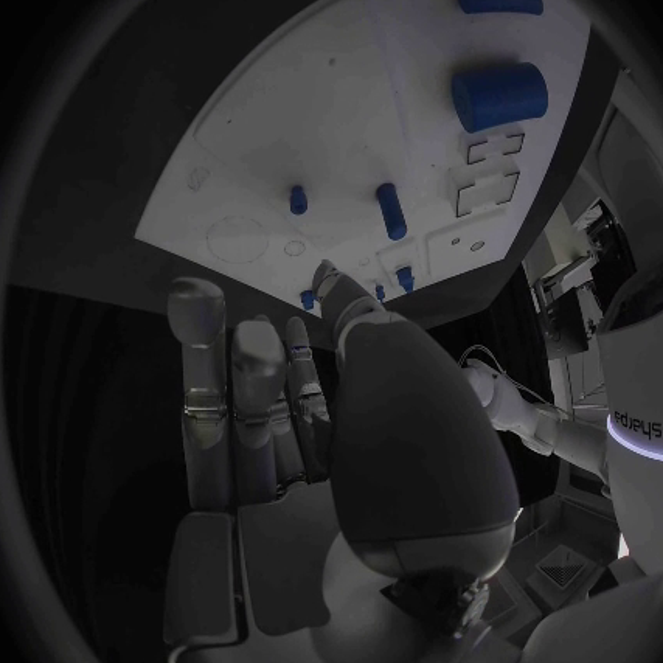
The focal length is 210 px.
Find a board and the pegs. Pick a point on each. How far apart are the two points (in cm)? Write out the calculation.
Board: pixel (367, 128), depth ≈ 9.9 cm
Pegs: pixel (388, 208), depth ≈ 14.3 cm
Gap in the image plane ≈ 3.0 cm
Depth gap = 14.3 − 9.9 = 4.4 cm
Total distance = √(gap in the image plane² + depth gap²) = √(3.0² + 4.4²) = 5.3 cm
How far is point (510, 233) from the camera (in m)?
0.244
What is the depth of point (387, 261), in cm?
26.7
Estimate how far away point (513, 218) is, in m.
0.209
